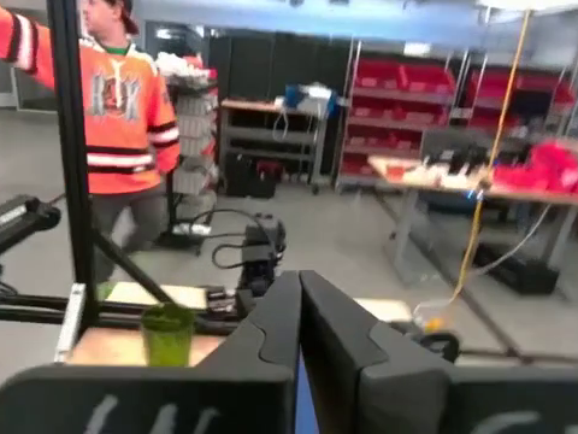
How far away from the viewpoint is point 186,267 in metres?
2.572

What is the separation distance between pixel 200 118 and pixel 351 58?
6.105 feet

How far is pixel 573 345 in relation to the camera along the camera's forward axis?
230.8cm

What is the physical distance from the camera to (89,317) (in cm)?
77.7

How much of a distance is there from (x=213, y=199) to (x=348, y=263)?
4.001 ft

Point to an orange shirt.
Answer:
(117, 109)

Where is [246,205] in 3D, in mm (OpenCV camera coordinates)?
(-425, -112, 3802)

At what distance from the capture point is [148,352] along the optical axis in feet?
2.000

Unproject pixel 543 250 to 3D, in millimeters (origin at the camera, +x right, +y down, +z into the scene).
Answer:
(1945, 255, 3141)

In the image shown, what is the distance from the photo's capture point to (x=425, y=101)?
3.898m

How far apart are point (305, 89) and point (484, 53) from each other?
1740 millimetres

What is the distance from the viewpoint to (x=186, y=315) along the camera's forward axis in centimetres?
66.9

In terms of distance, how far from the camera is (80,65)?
0.620 meters

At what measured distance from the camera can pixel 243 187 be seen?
387.8 cm

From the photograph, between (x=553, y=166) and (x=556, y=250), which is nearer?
(x=553, y=166)

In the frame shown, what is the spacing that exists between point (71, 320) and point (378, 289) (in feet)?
7.236

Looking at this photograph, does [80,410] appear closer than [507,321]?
Yes

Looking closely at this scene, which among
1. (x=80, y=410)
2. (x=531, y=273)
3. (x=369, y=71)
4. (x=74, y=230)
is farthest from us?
(x=369, y=71)
